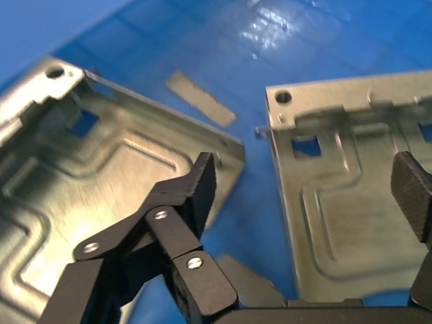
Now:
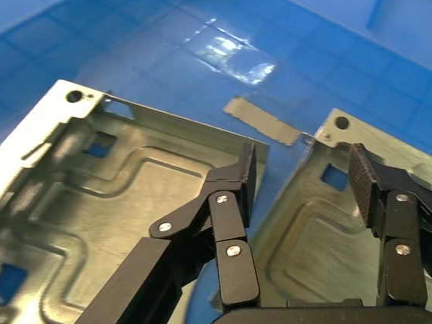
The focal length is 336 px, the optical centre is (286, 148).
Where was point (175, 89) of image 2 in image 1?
[284, 70]
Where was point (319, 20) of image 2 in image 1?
[422, 2]
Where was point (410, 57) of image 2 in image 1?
out of view
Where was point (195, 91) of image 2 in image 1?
[304, 73]
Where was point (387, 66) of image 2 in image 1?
out of view
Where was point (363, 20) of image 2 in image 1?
out of view
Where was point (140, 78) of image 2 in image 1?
[248, 58]
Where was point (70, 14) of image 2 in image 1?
out of view
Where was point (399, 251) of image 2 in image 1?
on the gripper
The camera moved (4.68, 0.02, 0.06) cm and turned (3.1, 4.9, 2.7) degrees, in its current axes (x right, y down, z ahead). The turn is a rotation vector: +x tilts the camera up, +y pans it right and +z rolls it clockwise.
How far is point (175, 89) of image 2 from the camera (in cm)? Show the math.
Same point in image 1: (284, 70)
Lens distortion: small
Corrected for the turn = (284, 70) rotated by (-3.1, -4.9, -2.7) degrees = (252, 89)
Disparity in x = 252 - 175 = 77 px
Pixels from centre = 252 - 286 = -34 px
Depth = (focal length × move right - pixels from centre × move ahead) / disparity = (336 × 4.68 - (-34) × 0.06) / 77 = (1572.48 - (-2.04)) / 77 = 1574.52 / 77 = 20.4 cm
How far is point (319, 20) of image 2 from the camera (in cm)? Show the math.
Same point in image 1: (422, 2)
Lens distortion: small
Corrected for the turn = (422, 2) rotated by (-3.1, -4.9, -2.7) degrees = (381, 22)
Disparity in x = 381 - 319 = 62 px
Pixels from centre = 381 - 286 = 95 px
Depth = (focal length × move right - pixels from centre × move ahead) / disparity = (336 × 4.68 - 95 × 0.06) / 62 = (1572.48 - 5.7) / 62 = 1566.78 / 62 = 25.3 cm
